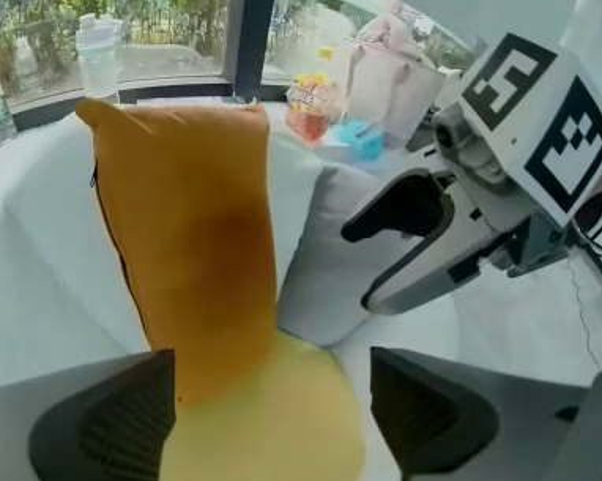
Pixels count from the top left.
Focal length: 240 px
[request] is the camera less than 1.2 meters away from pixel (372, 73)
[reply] Yes
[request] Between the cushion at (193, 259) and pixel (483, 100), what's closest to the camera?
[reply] Pixel (483, 100) sits closer.
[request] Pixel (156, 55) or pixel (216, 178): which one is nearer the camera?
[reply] It looks like pixel (216, 178) is nearer.
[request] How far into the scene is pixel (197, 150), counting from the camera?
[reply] I'd say 0.193 meters.
